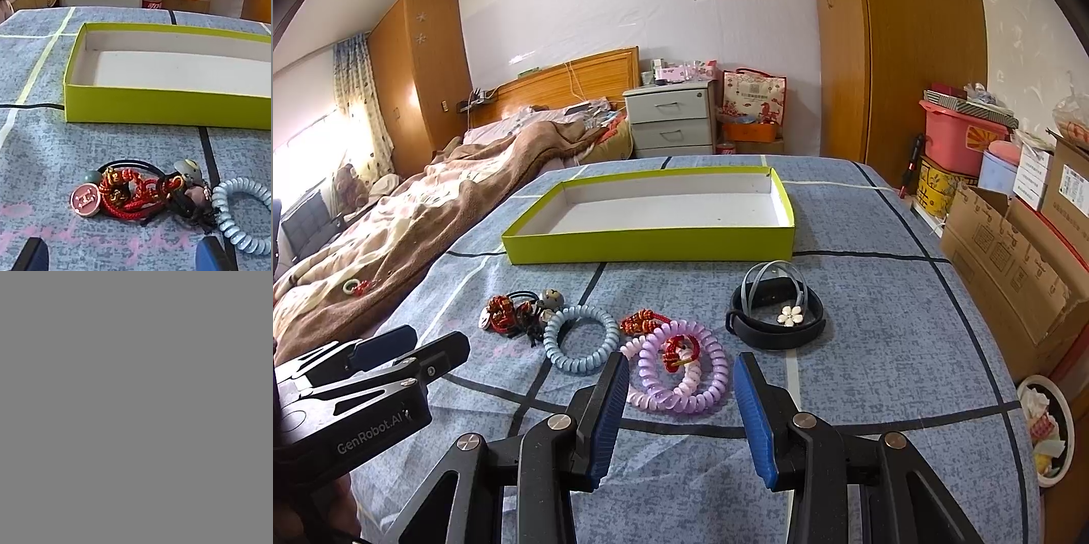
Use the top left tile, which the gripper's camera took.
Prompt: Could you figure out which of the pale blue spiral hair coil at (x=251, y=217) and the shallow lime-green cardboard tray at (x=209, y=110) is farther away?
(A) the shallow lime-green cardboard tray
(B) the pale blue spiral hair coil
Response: (A)

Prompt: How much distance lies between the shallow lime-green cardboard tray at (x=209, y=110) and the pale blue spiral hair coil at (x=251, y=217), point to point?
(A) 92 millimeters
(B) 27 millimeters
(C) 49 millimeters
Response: (A)

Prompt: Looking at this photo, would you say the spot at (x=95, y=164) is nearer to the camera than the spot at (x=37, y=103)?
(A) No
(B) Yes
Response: (B)

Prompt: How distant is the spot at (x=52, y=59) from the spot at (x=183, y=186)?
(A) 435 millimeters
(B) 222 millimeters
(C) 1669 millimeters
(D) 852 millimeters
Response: (B)

